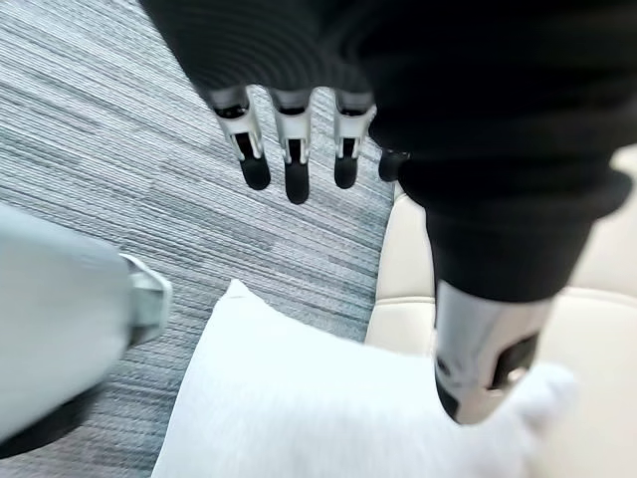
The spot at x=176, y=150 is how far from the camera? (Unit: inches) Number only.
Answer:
18.7
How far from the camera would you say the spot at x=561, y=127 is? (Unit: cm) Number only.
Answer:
4.7
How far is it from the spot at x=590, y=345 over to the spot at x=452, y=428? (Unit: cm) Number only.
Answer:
15.0
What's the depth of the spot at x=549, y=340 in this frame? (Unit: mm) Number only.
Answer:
258
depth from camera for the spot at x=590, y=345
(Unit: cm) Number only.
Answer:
24.2
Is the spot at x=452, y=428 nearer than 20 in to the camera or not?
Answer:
Yep.
